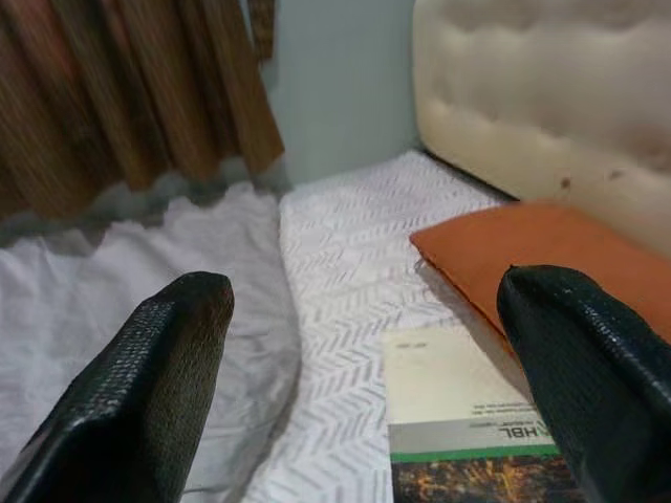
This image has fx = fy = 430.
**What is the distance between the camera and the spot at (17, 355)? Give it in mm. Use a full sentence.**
From where the picture was taken, the spot at (17, 355) is about 626 mm away.

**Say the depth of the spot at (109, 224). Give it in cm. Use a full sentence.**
The spot at (109, 224) is at a depth of 95.0 cm.

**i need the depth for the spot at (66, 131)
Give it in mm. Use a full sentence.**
The range from the camera to the spot at (66, 131) is 816 mm.

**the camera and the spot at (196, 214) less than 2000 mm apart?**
yes

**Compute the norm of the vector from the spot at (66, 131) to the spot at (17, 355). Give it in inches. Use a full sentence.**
Between the spot at (66, 131) and the spot at (17, 355), the distance is 17.1 in.

